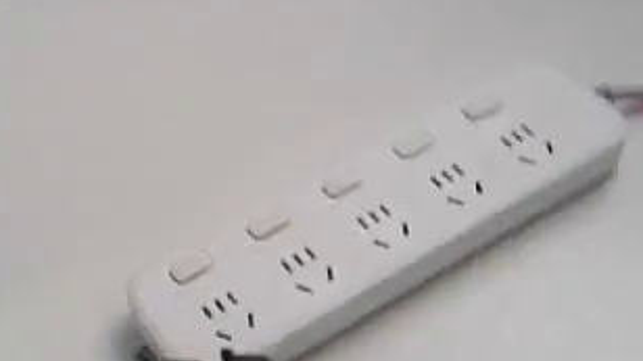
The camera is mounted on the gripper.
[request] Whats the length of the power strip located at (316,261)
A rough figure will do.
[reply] approximately 239 millimeters
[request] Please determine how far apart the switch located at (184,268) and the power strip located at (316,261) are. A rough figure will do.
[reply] approximately 57 millimeters
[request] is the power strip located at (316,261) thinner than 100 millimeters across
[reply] yes
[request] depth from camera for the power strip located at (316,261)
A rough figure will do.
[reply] approximately 442 millimeters
